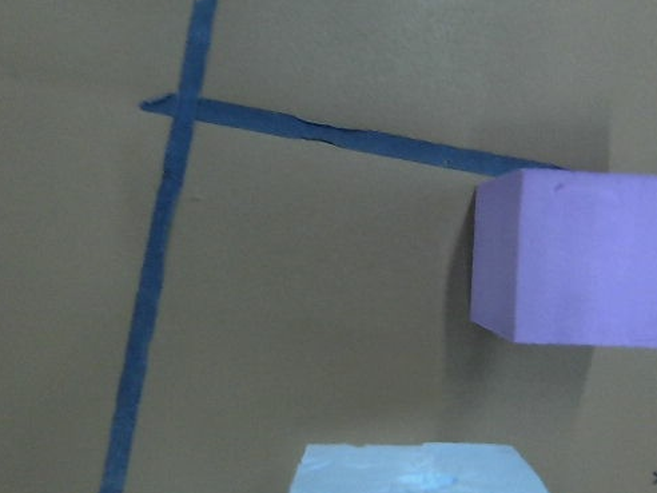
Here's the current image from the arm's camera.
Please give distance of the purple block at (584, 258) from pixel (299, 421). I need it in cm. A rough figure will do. 14 centimeters
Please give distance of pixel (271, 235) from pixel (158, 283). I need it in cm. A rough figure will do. 5 centimeters
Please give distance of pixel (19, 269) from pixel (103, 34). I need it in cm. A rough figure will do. 10 centimeters
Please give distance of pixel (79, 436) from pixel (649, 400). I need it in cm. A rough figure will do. 25 centimeters
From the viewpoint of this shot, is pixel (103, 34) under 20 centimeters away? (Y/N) N
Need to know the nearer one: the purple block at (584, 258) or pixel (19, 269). the purple block at (584, 258)
